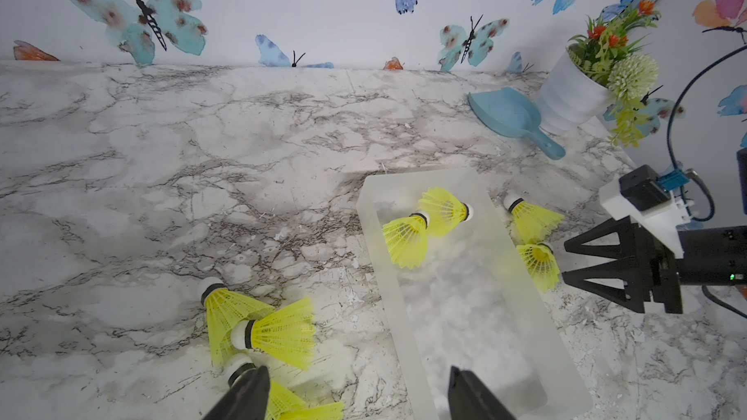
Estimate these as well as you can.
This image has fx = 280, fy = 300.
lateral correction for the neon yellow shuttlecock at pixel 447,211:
right
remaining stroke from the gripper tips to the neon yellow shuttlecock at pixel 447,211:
27 centimeters
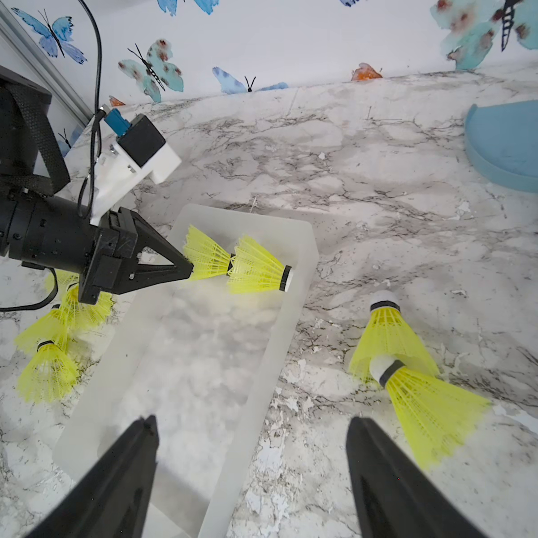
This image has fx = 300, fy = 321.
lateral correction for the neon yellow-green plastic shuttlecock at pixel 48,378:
left
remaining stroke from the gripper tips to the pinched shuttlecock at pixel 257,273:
22 centimeters
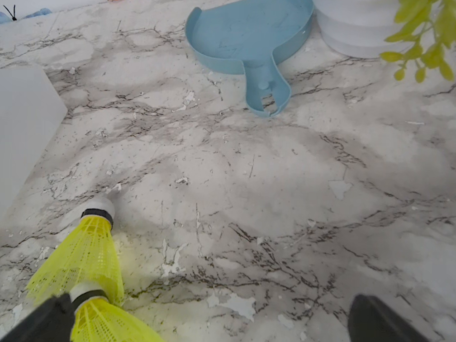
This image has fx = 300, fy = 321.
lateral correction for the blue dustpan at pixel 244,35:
right
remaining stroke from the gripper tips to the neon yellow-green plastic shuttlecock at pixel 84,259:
8 centimeters
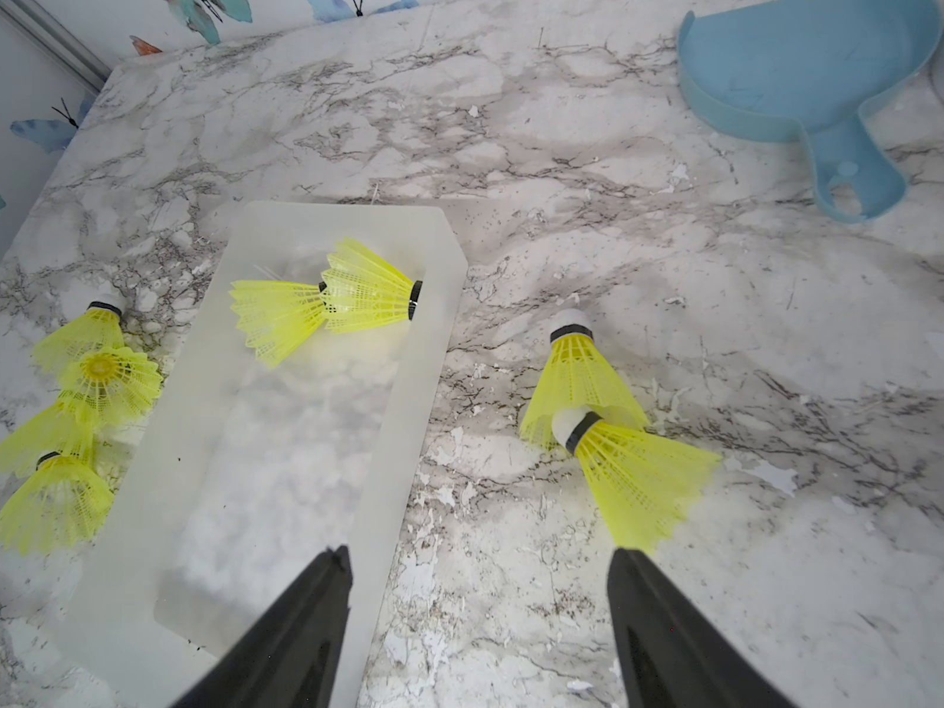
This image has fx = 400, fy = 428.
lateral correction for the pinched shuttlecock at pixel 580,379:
right
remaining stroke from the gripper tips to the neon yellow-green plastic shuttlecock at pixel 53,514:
15 centimeters
